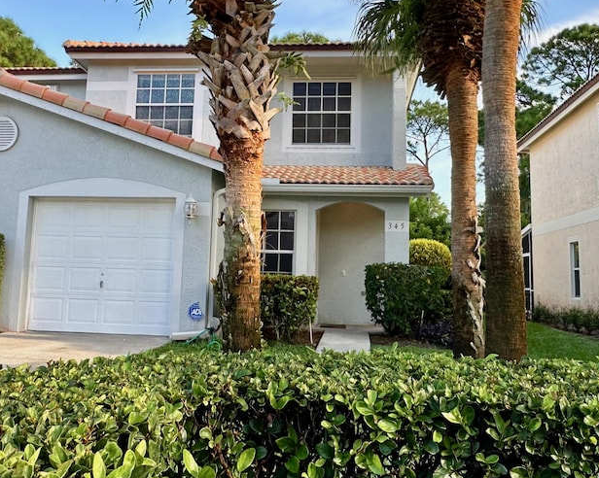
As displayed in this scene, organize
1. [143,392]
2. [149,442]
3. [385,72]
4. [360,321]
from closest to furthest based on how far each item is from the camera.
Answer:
1. [149,442]
2. [143,392]
3. [385,72]
4. [360,321]

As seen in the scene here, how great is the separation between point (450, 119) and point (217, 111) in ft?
16.2

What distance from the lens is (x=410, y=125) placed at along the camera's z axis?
4259 centimetres

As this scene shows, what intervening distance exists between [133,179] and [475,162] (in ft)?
24.7

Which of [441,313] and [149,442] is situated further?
[441,313]

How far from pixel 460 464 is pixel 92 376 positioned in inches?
90.7

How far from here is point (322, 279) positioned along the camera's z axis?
47.7 ft

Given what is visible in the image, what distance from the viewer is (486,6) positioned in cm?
609

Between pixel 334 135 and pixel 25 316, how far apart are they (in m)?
10.1

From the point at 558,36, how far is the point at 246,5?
3126cm

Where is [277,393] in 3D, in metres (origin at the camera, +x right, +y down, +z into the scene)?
(-0.13, 0.94, 2.76)

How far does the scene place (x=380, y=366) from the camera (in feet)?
11.0

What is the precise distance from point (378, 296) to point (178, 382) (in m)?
8.70

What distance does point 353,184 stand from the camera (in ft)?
39.6

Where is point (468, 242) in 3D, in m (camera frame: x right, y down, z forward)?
(3.16, 0.06, 8.52)

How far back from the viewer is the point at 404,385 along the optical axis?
273 cm

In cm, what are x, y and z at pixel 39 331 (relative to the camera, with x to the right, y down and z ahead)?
(-615, 220, 1066)

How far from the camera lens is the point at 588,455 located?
252 cm

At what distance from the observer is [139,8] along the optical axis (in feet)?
26.5

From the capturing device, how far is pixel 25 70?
15682 mm

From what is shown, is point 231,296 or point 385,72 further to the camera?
point 385,72

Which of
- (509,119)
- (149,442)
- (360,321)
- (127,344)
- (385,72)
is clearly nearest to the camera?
(149,442)

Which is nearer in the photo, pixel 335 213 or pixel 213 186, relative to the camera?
pixel 213 186
